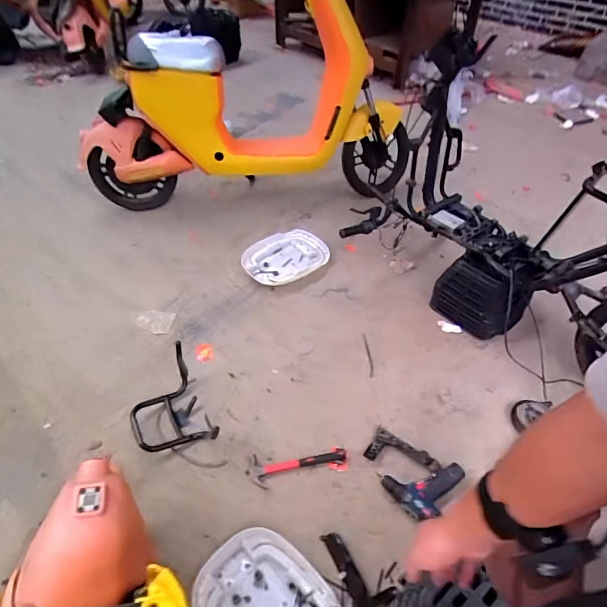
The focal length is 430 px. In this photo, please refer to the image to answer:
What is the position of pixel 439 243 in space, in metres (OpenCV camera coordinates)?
(0.586, -0.258, 1.830)

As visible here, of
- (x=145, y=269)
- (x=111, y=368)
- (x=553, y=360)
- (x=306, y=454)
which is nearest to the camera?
(x=306, y=454)

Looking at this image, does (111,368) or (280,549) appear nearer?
(280,549)

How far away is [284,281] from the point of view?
1.70m

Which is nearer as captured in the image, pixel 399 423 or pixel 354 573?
pixel 354 573

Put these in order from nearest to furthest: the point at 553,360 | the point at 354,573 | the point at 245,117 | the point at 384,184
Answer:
the point at 354,573 < the point at 553,360 < the point at 384,184 < the point at 245,117

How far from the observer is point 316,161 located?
6.556 ft

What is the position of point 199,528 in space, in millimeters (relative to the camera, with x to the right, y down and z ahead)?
(-268, 580, 1098)

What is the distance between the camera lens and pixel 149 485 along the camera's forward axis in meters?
1.14

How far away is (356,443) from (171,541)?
0.55 metres

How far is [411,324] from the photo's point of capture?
158.5 centimetres

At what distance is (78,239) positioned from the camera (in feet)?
6.48

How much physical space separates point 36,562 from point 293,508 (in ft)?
1.96

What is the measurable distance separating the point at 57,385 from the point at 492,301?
1437mm

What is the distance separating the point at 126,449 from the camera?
4.028ft

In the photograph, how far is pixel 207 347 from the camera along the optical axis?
4.902 ft

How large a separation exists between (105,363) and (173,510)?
575 mm

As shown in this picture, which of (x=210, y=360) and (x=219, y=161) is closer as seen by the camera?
(x=210, y=360)

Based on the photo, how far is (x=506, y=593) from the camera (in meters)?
0.72

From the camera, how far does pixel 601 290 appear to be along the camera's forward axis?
52.47 inches

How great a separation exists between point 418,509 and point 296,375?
0.55 metres

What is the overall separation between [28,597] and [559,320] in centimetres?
172.9

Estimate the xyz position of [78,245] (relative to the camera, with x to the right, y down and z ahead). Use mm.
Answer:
(-1046, -269, 1980)
